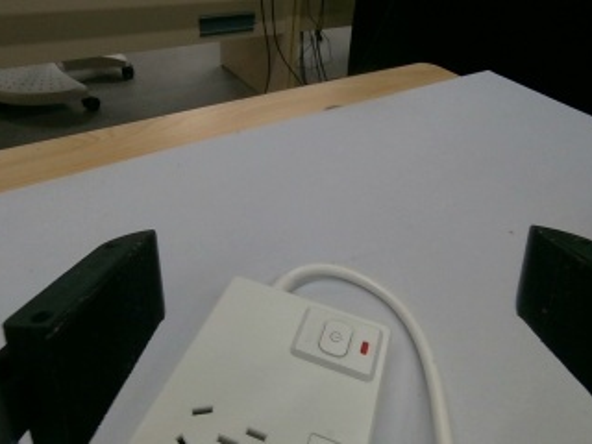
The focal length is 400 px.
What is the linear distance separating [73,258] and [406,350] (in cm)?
20.1

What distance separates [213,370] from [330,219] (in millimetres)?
148

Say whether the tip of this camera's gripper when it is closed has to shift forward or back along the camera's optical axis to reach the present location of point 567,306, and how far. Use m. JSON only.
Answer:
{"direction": "back", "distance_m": 0.032}

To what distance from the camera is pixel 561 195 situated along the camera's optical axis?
0.34 m

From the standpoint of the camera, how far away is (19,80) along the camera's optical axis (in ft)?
4.88

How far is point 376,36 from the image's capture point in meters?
1.33

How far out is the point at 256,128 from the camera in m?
0.38

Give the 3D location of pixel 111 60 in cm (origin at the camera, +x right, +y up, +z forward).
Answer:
(-81.6, 71.8, 177.5)

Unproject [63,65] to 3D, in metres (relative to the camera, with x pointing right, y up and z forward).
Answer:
(-0.996, 0.671, 1.716)

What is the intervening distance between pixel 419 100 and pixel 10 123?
1.57 metres

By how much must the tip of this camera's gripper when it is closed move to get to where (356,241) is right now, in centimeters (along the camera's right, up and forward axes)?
(3.1, -0.6, 16.1)

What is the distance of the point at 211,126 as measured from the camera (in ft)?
1.35

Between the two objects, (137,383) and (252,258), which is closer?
(137,383)

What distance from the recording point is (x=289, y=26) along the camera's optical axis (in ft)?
4.90

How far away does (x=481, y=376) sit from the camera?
0.21 meters

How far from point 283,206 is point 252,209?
0.077 feet

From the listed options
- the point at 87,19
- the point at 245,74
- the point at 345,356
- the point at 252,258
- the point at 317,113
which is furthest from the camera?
the point at 245,74

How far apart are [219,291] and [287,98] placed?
0.30 m

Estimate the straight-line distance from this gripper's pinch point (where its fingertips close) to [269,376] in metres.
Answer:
0.09

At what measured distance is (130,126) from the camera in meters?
0.40

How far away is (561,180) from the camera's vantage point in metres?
0.36

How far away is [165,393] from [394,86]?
477 millimetres

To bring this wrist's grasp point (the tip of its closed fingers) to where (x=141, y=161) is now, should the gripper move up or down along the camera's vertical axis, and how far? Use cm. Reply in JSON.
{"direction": "up", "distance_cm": 5.6}

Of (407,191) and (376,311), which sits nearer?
(376,311)

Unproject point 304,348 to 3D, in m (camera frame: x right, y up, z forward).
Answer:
(0.004, -0.057, 0.182)

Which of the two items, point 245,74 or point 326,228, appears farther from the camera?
point 245,74

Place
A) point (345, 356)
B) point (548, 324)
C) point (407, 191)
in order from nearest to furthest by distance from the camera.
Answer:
point (548, 324)
point (345, 356)
point (407, 191)
